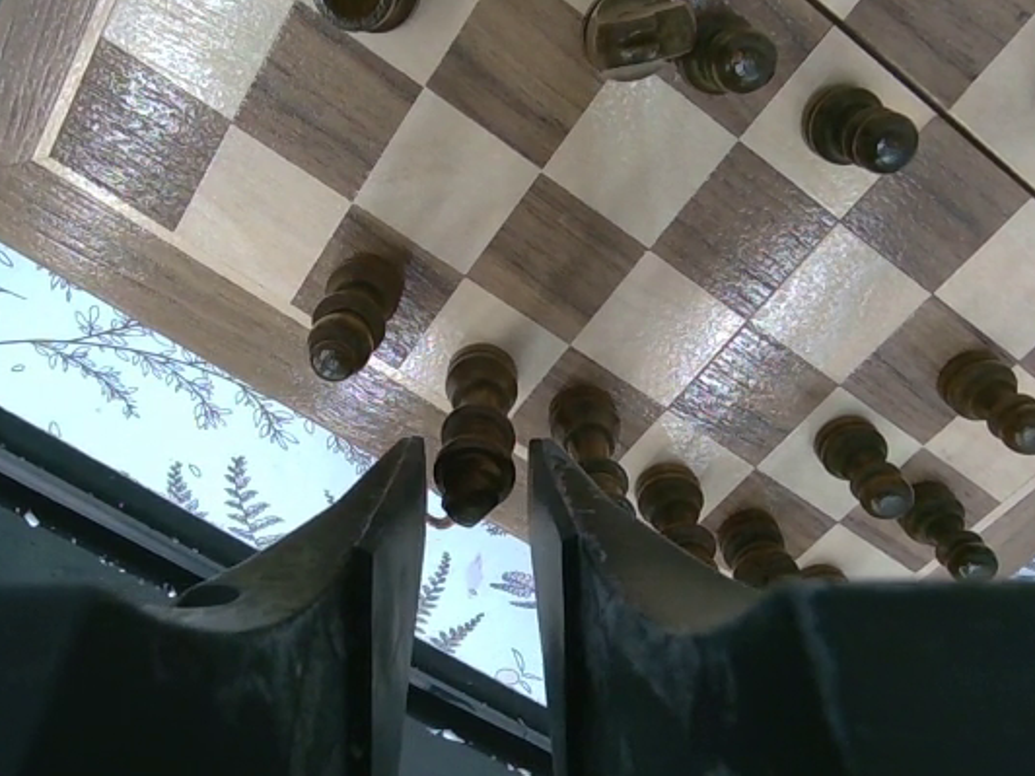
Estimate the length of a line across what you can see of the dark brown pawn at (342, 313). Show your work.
Physical span ≈ 1.4 cm
Edges: (320, 303), (383, 333)
Span in pixels = √((383 − 320)² + (333 − 303)²) = 70 px
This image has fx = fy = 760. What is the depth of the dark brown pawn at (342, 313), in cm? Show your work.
Distance from the camera = focal length × physical span / span in pixels = 760 × 1.4 / 70 = 15.2 cm
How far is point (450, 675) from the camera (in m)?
0.279
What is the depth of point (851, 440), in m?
0.186
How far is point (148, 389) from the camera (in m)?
0.222
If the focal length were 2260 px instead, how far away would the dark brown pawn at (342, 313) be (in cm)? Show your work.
Distance from the camera = focal length × physical span / span in pixels = 2260 × 1.4 / 70 = 45.2 cm
